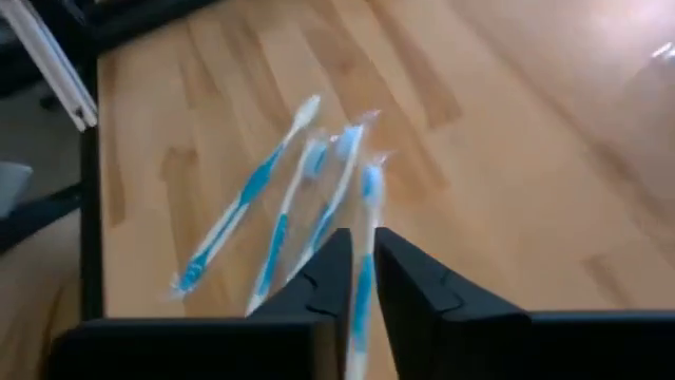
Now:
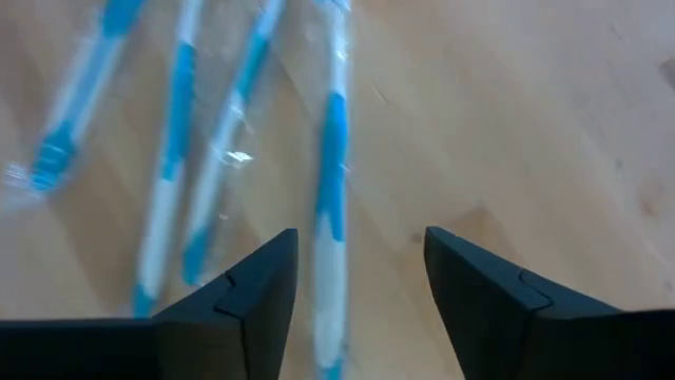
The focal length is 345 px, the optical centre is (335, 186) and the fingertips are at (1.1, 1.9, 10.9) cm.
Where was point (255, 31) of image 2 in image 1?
[325, 212]
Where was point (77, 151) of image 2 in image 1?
[208, 268]
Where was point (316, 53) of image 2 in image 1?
[359, 230]
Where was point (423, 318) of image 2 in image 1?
out of view
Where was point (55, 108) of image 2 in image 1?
[201, 244]
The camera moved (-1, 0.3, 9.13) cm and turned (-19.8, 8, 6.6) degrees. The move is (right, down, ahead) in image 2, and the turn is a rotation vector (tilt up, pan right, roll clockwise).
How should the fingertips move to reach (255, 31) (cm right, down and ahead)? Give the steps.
In image 1: (325, 212)
Lens distortion: small
Corrected for the turn = (325, 212) rotated by (19.8, -8, -6.6) degrees = (271, 94)
Parallax in y = 94 - 31 = 63 px
Pixels from centre = 94 - 186 = -92 px
Depth = (focal length * move down - pixels from centre * move ahead) / parallax = (345 * 0.3 - (-92) * 9.13) / 63 = (103.5 - (-839.96)) / 63 = 943.46 / 63 = 15.0 cm
Right of the camera = (x - centre x) * depth / focal length = (255 - 335) * 15.0 / 345 = -3.5 cm
Down from the camera = (y - centre y) * depth / focal length = (31 - 186) * 15.0 / 345 = -6.7 cm
Offset = (right, down, depth) - fingertips = (-3.5, -6.7, 15.0) - (1.1, 1.9, 10.9) = (-4.6, -8.6, 4.1) cm
Between the fingers? no
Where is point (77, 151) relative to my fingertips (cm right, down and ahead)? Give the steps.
In image 1: (208, 268)
Lens distortion: small
Corrected for the turn = (208, 268) rotated by (19.8, -8, -6.6) degrees = (158, 166)
Parallax in x = 158 - 77 = 81 px
Pixels from centre = 158 - 335 = -177 px
Depth = (focal length * move right - pixels from centre * move ahead) / parallax = (345 * (-1) - (-177) * 9.13) / 81 = (-345 - (-1616.01)) / 81 = 1271.01 / 81 = 15.7 cm
Right of the camera ≈ -11.9 cm
Down from the camera ≈ -1.6 cm
Offset = (right, down, depth) - fingertips = (-11.9, -1.6, 15.7) - (1.1, 1.9, 10.9) = (-13.0, -3.5, 4.8) cm
Between the fingers? no
